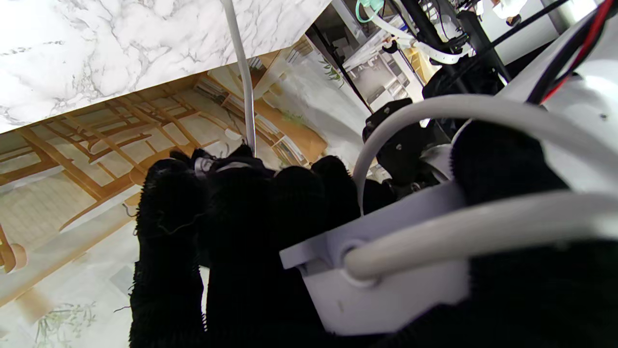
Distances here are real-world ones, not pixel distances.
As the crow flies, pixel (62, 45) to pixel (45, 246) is 36.8cm.
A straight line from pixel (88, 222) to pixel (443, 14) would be 104.3cm long.
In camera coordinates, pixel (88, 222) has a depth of 50.7cm.
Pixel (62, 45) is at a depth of 28.3cm.
